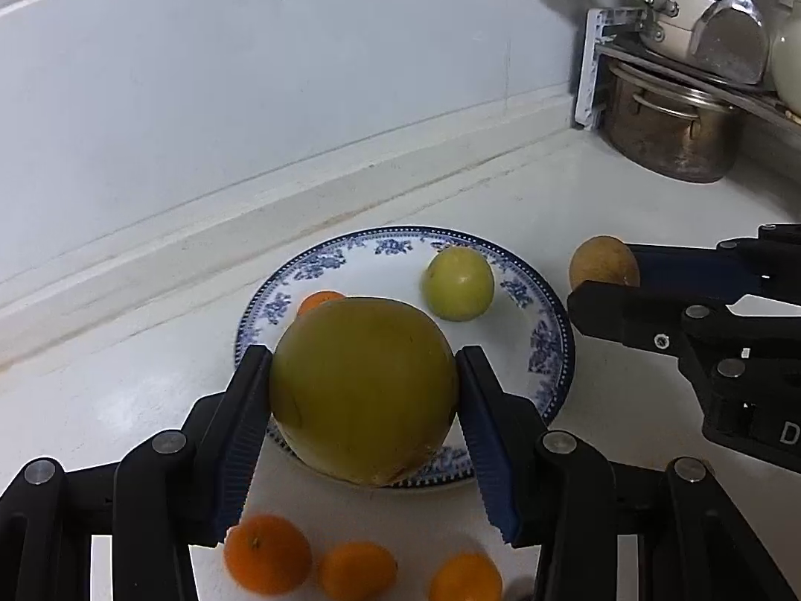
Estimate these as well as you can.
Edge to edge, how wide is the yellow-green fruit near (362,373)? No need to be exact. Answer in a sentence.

The real-world width of the yellow-green fruit near (362,373) is close to 4cm.

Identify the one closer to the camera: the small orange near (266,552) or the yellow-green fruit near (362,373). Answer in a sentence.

From the camera's viewpoint, the closer of the small orange near (266,552) and the yellow-green fruit near (362,373) is the yellow-green fruit.

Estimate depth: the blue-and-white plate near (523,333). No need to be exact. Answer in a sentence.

Measured from the camera, the blue-and-white plate near (523,333) is 28cm away.

